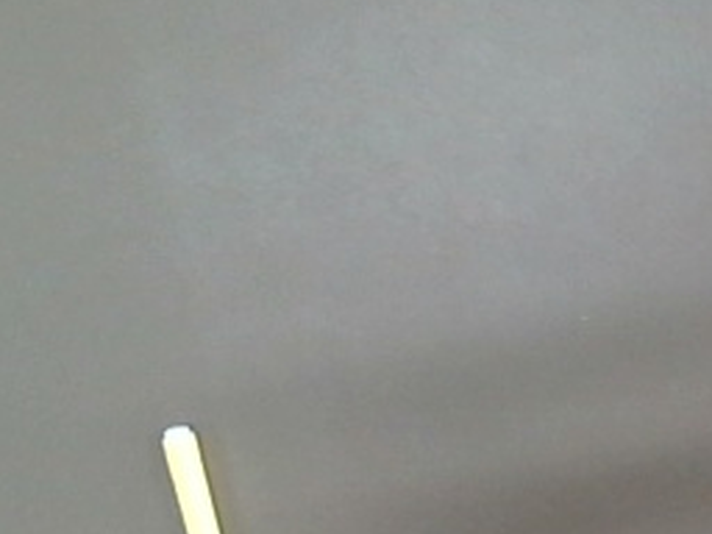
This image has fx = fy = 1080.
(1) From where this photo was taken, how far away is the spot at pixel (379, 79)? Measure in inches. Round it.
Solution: Around 21 in
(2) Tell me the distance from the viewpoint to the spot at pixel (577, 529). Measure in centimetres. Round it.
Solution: Around 53 cm
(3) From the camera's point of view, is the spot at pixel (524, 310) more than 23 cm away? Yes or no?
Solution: Yes
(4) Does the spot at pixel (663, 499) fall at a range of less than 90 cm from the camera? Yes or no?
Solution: Yes
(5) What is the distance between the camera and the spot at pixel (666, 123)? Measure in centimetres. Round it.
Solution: Around 52 cm
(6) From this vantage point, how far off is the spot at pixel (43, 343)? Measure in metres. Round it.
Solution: Around 0.57 m
